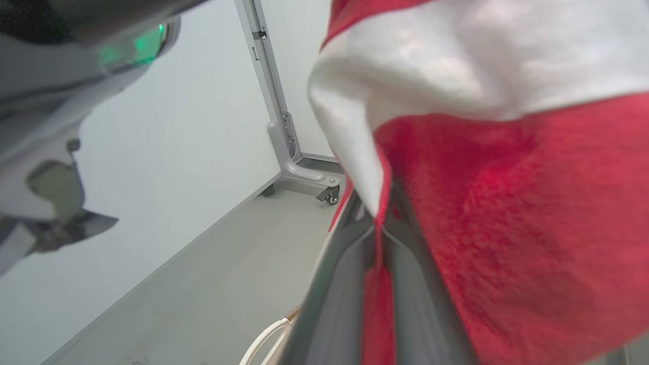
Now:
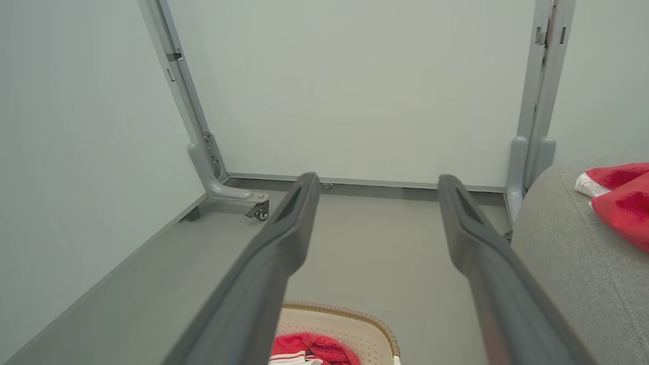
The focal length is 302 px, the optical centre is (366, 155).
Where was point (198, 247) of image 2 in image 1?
[271, 223]
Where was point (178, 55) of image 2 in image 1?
[263, 33]
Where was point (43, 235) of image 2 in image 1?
[138, 202]
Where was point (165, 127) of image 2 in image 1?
[248, 105]
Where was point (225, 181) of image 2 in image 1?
[299, 161]
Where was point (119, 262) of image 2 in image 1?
[202, 231]
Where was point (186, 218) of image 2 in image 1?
[262, 194]
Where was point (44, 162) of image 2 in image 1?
[141, 134]
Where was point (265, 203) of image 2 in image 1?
[336, 188]
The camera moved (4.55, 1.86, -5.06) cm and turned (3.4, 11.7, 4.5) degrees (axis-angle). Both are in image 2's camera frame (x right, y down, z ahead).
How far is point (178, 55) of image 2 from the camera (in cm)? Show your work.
In image 1: (263, 33)
Lens distortion: small
Corrected for the turn = (263, 33) rotated by (-3.4, -11.7, -4.5) degrees = (182, 54)
Shift in x = 182 - 178 = 4 px, too small to triangulate
Estimated depth ≈ 88.2 cm
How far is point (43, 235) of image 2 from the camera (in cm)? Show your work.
In image 1: (138, 202)
Lens distortion: too large to triangulate
Estimated depth ≈ 55.3 cm
